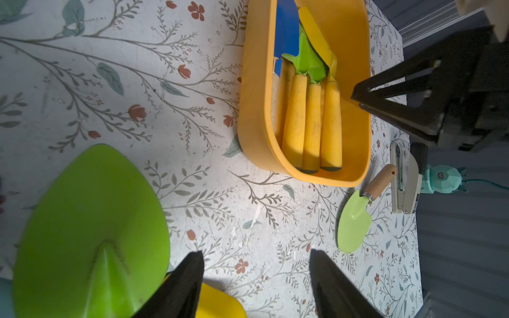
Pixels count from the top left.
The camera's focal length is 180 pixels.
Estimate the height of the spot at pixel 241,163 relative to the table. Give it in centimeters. 0.0 cm.
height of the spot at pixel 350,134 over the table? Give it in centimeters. 4.5 cm.
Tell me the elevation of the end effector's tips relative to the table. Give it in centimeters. 7.8 cm.
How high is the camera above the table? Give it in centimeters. 16.0 cm.
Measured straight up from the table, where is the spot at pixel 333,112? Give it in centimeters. 4.1 cm.
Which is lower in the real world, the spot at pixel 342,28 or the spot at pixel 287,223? The spot at pixel 287,223.
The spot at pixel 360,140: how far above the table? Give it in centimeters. 5.6 cm.
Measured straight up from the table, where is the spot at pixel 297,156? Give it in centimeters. 2.6 cm.
